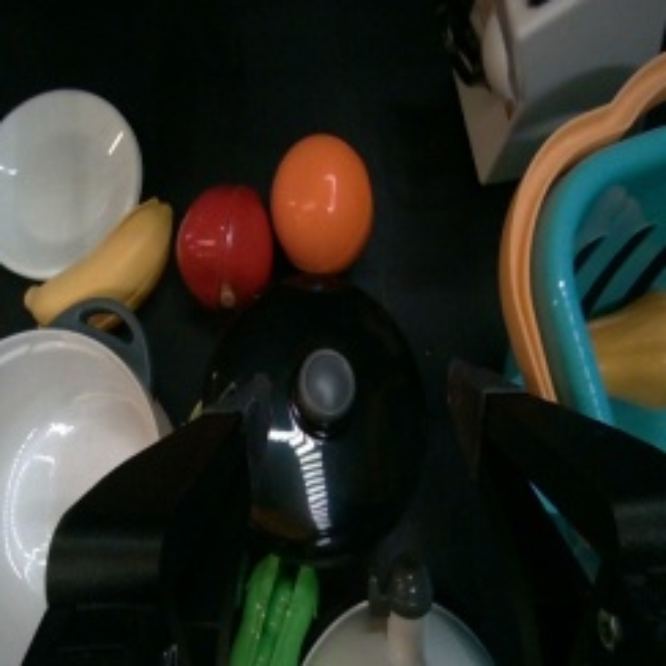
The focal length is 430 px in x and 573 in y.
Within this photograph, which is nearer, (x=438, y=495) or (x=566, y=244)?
(x=566, y=244)

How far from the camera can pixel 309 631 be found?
0.212 meters

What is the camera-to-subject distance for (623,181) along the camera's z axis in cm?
15.0

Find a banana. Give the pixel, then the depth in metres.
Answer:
(110, 257), 0.234 metres

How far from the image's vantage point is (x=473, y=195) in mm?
281

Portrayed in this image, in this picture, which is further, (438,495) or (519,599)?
(438,495)

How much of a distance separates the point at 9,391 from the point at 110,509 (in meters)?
0.168

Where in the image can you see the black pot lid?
(317, 476)

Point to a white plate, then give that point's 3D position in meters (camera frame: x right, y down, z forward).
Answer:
(61,154), at (-0.169, -0.083, 0.267)

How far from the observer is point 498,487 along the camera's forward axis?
0.117m

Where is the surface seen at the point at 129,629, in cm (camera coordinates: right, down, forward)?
(-3.3, 3.6, 6.8)

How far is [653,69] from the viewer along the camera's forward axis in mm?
154

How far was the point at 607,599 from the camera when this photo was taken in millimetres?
72

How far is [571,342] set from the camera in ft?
0.410

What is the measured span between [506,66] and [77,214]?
244 millimetres

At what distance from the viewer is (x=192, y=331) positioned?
249 mm

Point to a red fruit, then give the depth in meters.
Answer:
(225, 241), 0.215 meters

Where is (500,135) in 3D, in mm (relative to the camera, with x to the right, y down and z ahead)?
(91, -81, 231)

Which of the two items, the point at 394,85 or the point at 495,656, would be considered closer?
the point at 495,656

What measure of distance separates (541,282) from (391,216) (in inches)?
5.92

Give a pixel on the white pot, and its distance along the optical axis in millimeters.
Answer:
[39, 525], 213 millimeters
